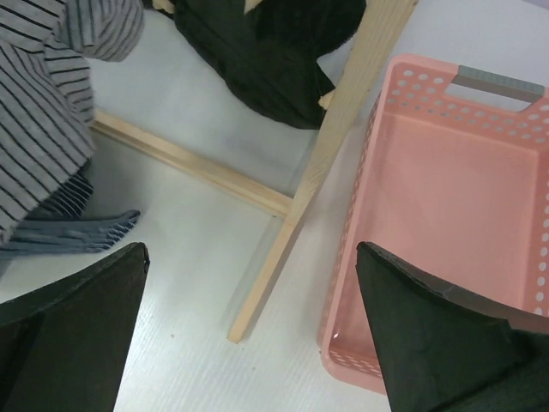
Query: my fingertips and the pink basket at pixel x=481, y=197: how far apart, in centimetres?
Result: 35.0 cm.
